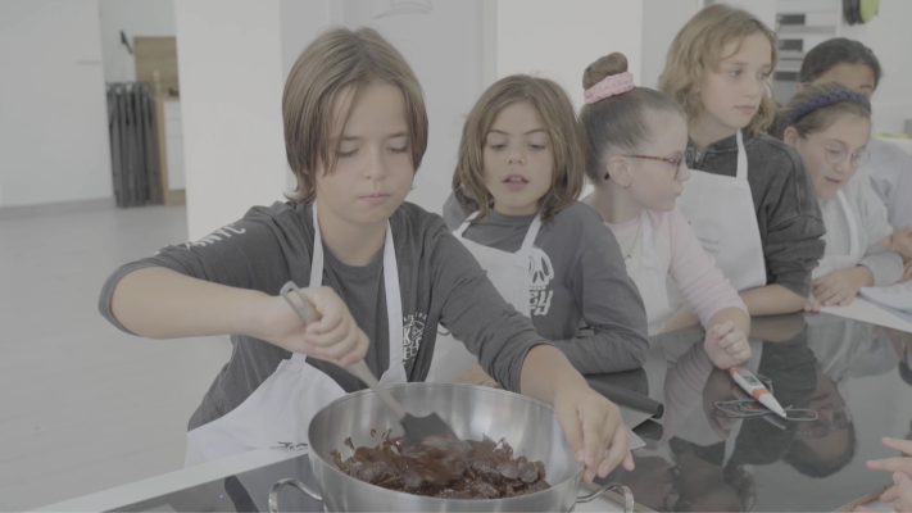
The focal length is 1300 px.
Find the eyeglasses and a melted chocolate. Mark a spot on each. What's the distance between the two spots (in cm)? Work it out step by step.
Eyeglasses: at (842, 154), depth: about 256.9 cm
Melted chocolate: at (445, 467), depth: about 154.9 cm
Difference across the image: about 89.8 cm
Depth difference = 256.9 - 154.9 = 102.0 cm
Straight-line distance = sqrt(difference across the image^2 + depth difference^2) = sqrt(89.8^2 + 102.0^2) = 135.9 cm
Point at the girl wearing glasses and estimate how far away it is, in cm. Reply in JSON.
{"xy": [649, 204], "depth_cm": 223.2}
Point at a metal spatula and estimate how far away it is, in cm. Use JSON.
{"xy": [371, 381], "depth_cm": 152.5}
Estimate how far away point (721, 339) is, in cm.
204.6
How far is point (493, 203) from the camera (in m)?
2.209
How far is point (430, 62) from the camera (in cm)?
347.7
